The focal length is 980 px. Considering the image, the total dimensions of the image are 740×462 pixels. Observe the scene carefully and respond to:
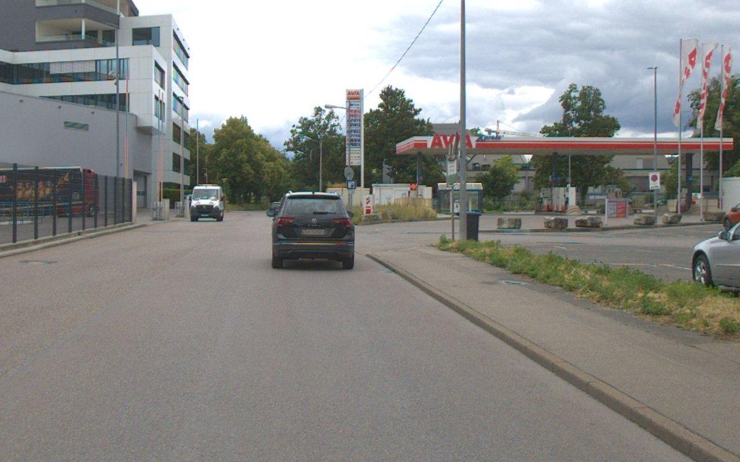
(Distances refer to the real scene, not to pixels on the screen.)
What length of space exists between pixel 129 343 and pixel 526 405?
466 cm

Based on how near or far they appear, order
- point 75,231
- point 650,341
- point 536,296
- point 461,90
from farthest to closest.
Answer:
point 75,231
point 461,90
point 536,296
point 650,341

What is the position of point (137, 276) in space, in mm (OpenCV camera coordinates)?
(-4488, 836, 18795)

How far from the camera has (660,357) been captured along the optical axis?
9.39m

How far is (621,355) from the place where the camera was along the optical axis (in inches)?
375

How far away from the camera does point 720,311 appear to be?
11745mm

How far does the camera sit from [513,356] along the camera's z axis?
397 inches

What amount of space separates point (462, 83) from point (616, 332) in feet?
55.2

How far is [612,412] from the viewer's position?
746 centimetres

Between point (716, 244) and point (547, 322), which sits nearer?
point (547, 322)

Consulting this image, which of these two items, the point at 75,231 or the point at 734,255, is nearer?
the point at 734,255

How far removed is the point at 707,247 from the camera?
53.2 ft

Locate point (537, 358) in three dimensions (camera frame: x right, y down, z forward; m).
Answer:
(1.64, 1.20, 9.88)

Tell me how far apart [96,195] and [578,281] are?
26.5 metres

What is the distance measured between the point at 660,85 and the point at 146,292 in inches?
1801

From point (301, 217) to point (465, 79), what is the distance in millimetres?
8900

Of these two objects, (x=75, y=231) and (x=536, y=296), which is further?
(x=75, y=231)

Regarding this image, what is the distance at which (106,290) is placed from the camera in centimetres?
1597

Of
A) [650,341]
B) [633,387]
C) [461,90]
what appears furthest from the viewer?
[461,90]

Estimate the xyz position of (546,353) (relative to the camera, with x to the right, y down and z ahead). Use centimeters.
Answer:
(171, 113, 977)

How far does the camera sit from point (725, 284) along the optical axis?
15.8 metres

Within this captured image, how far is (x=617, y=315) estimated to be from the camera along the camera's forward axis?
41.3 feet

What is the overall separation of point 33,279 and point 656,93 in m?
45.4
